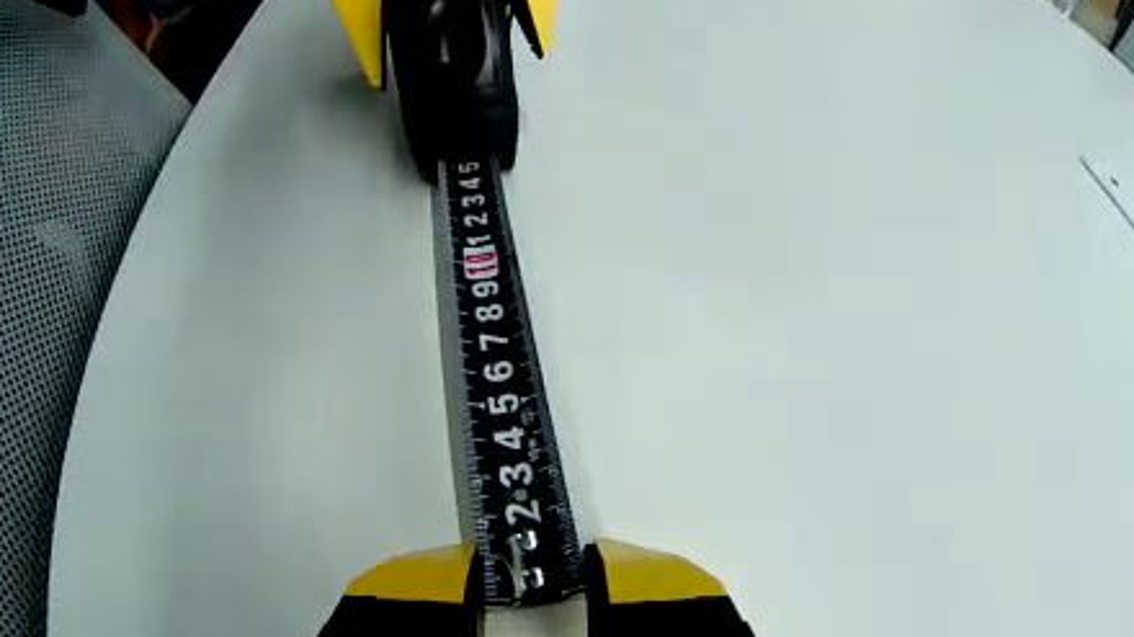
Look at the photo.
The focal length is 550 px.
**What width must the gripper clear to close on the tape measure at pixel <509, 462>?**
2.6 centimeters

